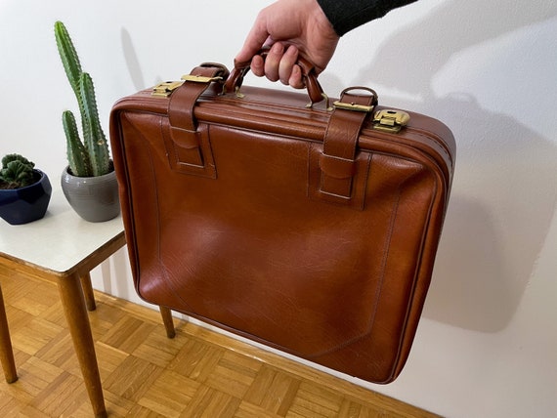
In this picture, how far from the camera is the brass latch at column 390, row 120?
71.5 centimeters.

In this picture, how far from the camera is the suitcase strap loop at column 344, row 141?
70.8 centimeters.

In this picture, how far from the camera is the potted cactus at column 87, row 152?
106.1 centimeters.

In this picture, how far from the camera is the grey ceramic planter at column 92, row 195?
105.3 centimeters.

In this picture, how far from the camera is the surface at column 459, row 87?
88.1 centimeters.

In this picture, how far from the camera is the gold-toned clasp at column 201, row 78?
80.0 centimeters.

